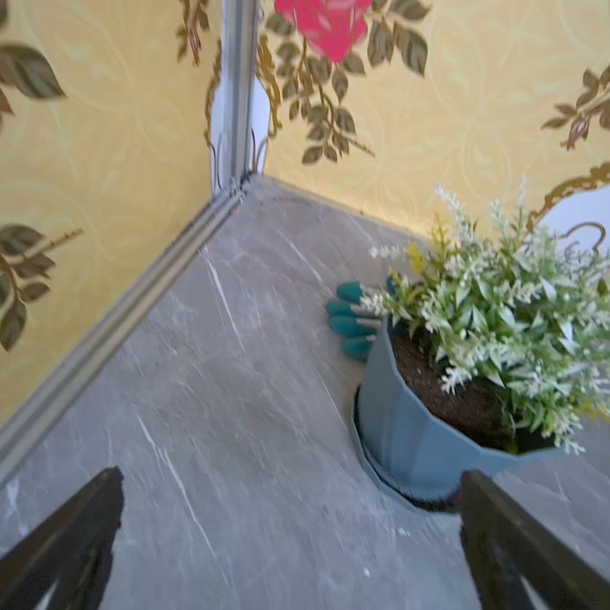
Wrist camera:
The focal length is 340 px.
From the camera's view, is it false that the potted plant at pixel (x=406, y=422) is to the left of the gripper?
yes

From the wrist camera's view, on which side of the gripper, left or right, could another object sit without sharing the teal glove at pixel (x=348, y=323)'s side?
left

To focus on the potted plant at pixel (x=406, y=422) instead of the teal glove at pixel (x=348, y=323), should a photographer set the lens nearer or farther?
nearer

